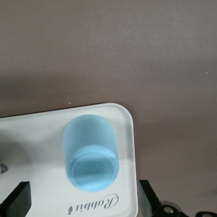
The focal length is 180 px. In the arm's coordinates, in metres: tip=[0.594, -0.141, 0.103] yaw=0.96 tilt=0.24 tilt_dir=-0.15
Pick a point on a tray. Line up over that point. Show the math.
Tray: at (38, 136)
Going straight down, the gripper lands at: (84, 170)
Error right in the picture: about -0.061 m
Error up in the picture: about 0.003 m
Picture right, in the arm's axes = (cos(yaw), sin(yaw)) = (cos(0.96), sin(0.96)) = (0.574, 0.819)
Picture up, in the arm's axes = (-sin(yaw), cos(yaw)) = (-0.819, 0.574)
Move = error right * picture right + error up * picture up = -0.061 * (0.574, 0.819) + 0.003 * (-0.819, 0.574) = (-0.037, -0.048) m
Target = tip + move = (0.594, -0.141) + (-0.037, -0.048) = (0.557, -0.189) m
Length of the move = sqrt((-0.037)^2 + (-0.048)^2) = 0.061 m
Already lined up (within 0.02 m)? 0.061 >= 0.02, so no
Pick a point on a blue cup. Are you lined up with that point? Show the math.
Blue cup: at (90, 152)
Going straight down, the gripper lands at: (84, 170)
Error right in the picture: about 0.007 m
Error up in the picture: about 0.017 m
Picture right, in the arm's axes = (cos(yaw), sin(yaw)) = (cos(0.96), sin(0.96)) = (0.574, 0.819)
Picture up, in the arm's axes = (-sin(yaw), cos(yaw)) = (-0.819, 0.574)
Move = error right * picture right + error up * picture up = 0.007 * (0.574, 0.819) + 0.017 * (-0.819, 0.574) = (-0.010, 0.015) m
Target = tip + move = (0.594, -0.141) + (-0.010, 0.015) = (0.584, -0.126) m
Length of the move = sqrt((-0.010)^2 + 0.015^2) = 0.018 m
Lined up (within 0.02 m)? 0.018 < 0.02, so yes
